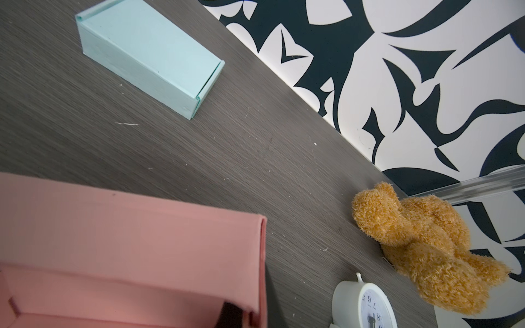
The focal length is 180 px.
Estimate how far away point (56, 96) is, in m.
0.201
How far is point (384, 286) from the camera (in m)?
0.348
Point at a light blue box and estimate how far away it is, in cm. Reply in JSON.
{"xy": [130, 39], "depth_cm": 22.9}
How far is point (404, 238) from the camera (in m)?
0.323
